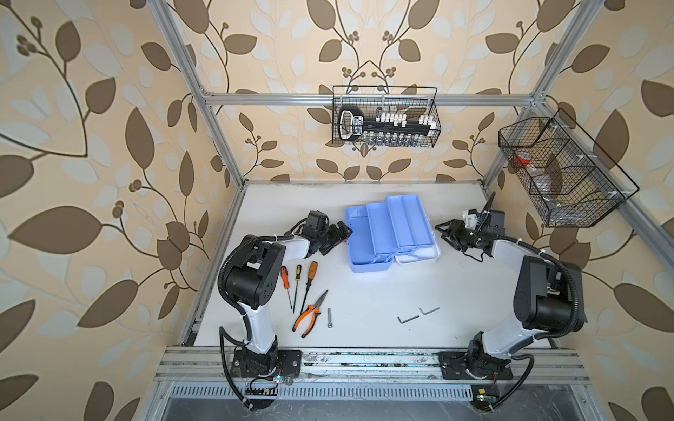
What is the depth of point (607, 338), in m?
0.716
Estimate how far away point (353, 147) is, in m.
1.113
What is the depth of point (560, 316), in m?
0.462
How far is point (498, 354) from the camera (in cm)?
62.5
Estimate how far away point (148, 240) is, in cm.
71.6
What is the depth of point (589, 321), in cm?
74.5
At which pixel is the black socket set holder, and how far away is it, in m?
(386, 128), 0.852 m
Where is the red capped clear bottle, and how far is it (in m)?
(524, 159), 0.821 m
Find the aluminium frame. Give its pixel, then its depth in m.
(531, 102), 0.927 m
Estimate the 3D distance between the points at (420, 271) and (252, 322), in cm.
61.2
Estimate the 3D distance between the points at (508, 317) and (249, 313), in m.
0.566
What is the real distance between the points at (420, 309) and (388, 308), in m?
0.105
